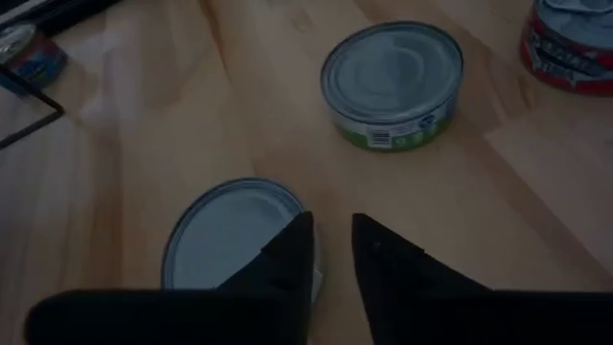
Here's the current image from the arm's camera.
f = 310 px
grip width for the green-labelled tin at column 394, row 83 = 8 cm.
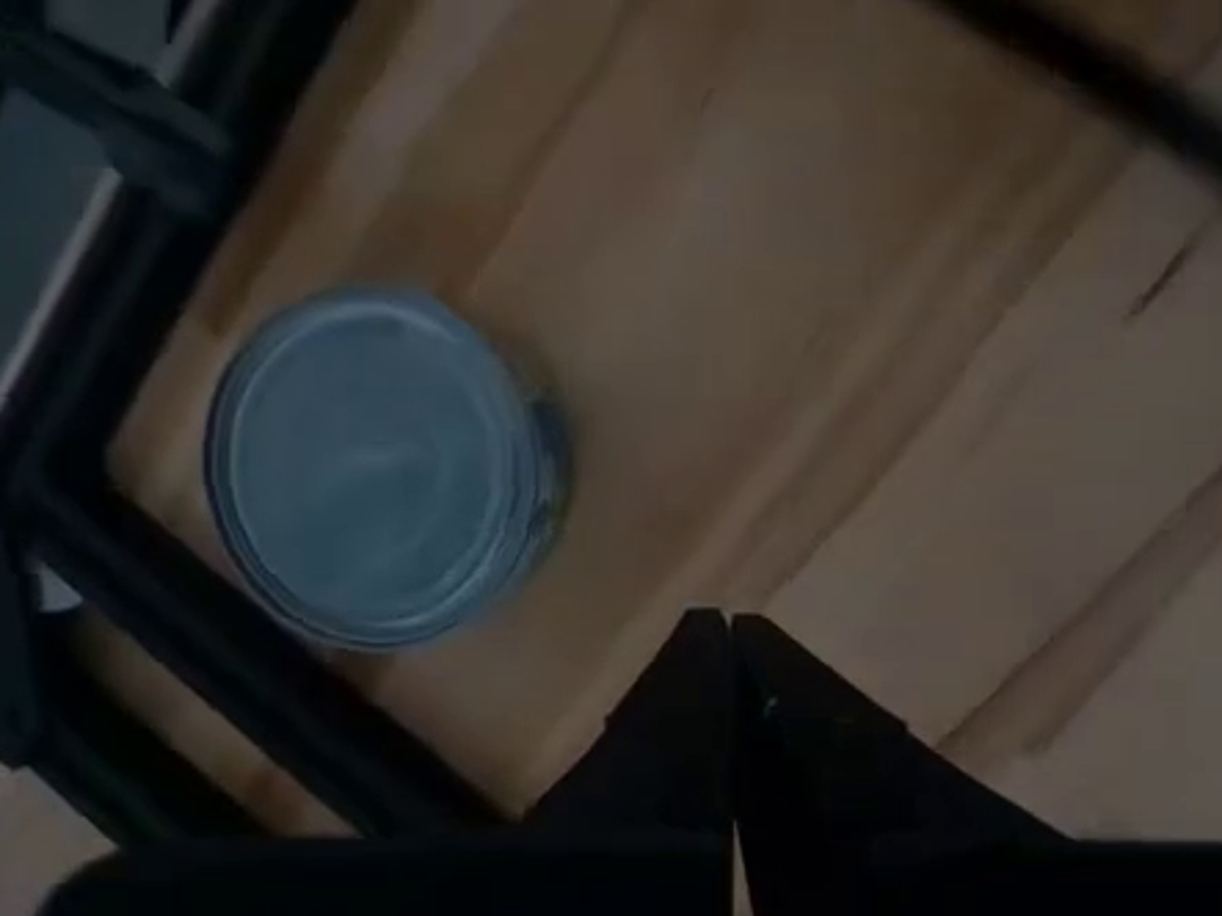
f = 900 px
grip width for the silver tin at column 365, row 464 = 9 cm.
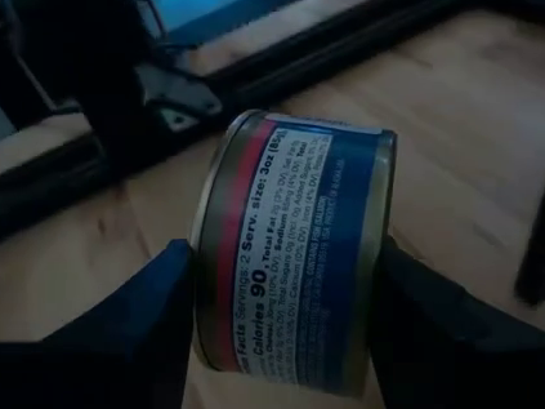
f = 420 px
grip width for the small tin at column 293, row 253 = 4 cm.
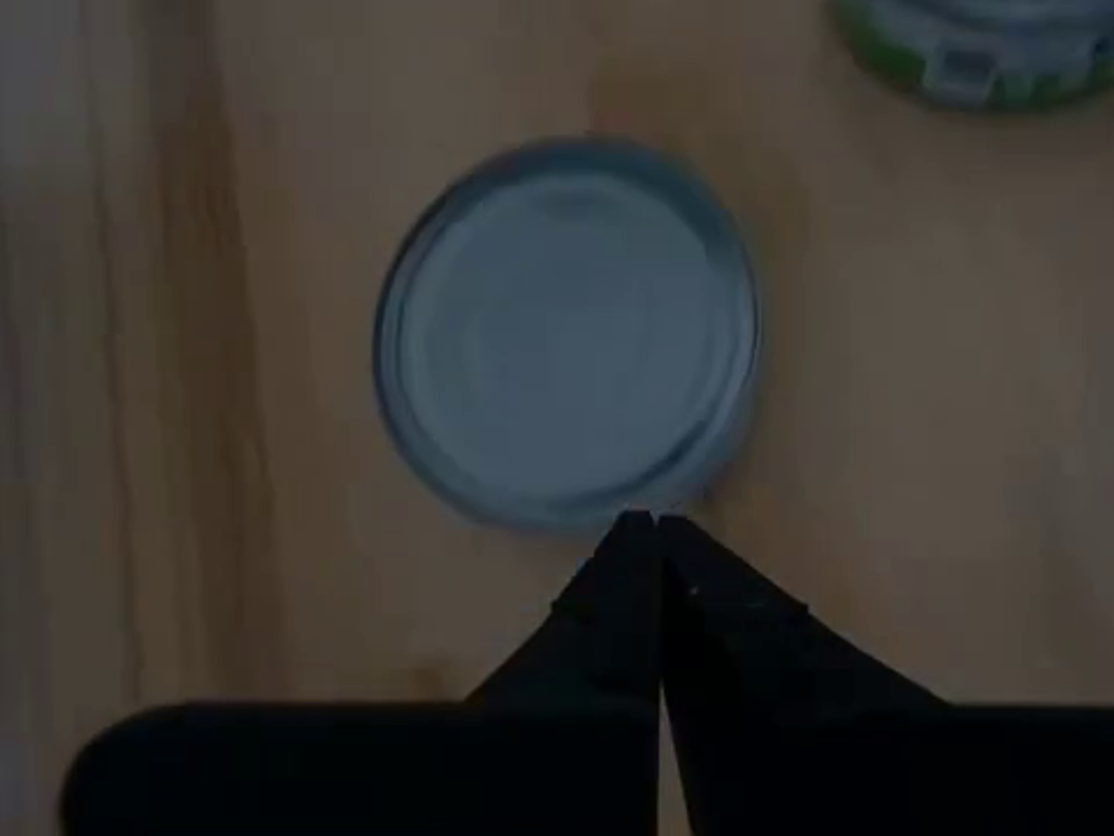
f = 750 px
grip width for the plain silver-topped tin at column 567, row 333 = 8 cm.
